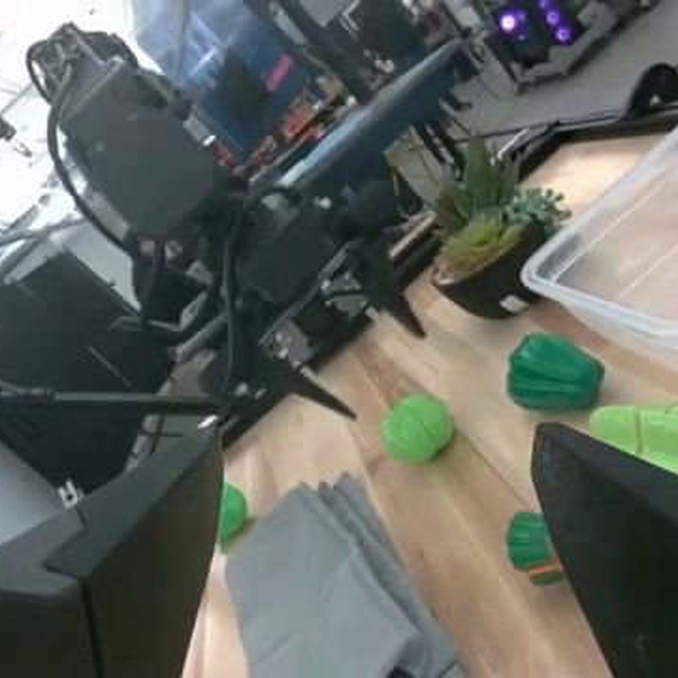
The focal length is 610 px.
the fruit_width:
5 cm
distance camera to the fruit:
42 cm
